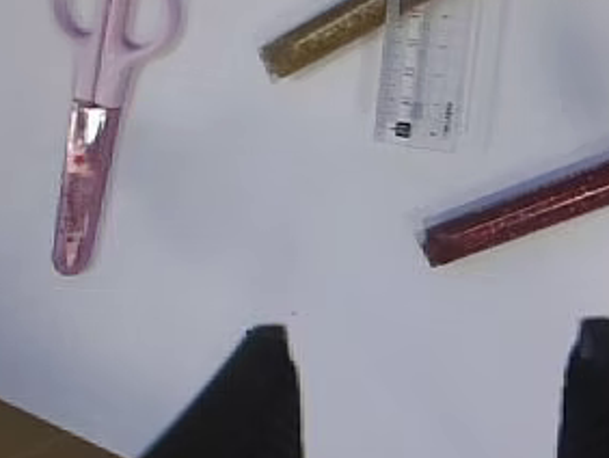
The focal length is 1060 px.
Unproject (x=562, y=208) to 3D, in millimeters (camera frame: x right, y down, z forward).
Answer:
(86, -6, 347)

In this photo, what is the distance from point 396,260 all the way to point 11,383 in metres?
0.18

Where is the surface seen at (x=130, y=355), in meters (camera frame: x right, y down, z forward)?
(-0.067, 0.049, 0.437)

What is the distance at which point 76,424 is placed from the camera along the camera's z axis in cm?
45.3

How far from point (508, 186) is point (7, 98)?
20.8cm

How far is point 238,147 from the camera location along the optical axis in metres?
0.40

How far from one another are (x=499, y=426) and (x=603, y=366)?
0.28m

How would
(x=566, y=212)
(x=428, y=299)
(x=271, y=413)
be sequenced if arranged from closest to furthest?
1. (x=271, y=413)
2. (x=566, y=212)
3. (x=428, y=299)

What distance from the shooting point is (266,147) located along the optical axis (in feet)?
1.31

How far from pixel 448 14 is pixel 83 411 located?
0.720 ft

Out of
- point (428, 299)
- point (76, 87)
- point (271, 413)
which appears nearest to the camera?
point (271, 413)

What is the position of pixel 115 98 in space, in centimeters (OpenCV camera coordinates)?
(-7.3, -5.1, 42.1)

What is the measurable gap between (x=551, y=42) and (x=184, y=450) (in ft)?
0.94

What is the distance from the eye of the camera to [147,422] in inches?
17.26

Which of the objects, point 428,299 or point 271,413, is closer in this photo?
point 271,413

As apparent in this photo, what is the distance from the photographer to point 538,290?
1.199ft

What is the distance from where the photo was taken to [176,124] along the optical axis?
413 mm

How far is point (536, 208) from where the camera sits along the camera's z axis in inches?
13.80

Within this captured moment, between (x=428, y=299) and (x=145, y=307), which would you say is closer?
(x=428, y=299)

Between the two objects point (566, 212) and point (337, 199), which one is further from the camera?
point (337, 199)

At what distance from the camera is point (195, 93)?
408 millimetres

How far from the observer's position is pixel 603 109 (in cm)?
34.7

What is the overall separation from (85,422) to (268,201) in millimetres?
123
